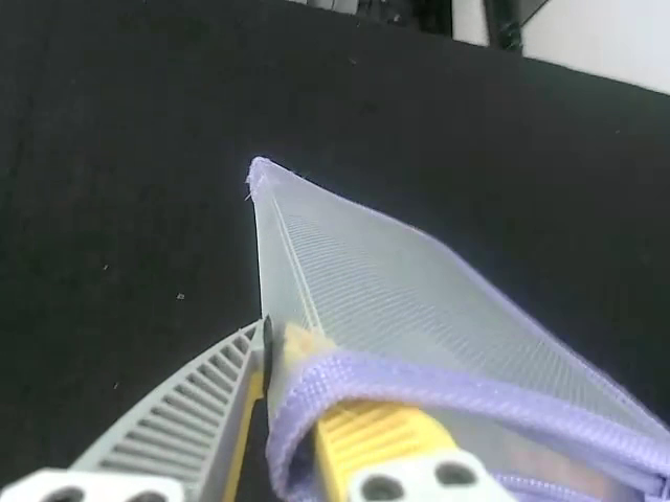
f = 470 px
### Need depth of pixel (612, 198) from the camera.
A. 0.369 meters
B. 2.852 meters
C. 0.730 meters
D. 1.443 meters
A.

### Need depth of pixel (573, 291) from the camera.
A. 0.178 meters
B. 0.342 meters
B.

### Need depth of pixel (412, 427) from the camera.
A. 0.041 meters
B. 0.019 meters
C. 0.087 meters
C.

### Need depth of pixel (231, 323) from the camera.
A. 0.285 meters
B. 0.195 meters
A.

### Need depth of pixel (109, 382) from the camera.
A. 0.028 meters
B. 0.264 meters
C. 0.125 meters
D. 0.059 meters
B.

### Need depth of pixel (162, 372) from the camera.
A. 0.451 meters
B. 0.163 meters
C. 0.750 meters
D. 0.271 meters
D.

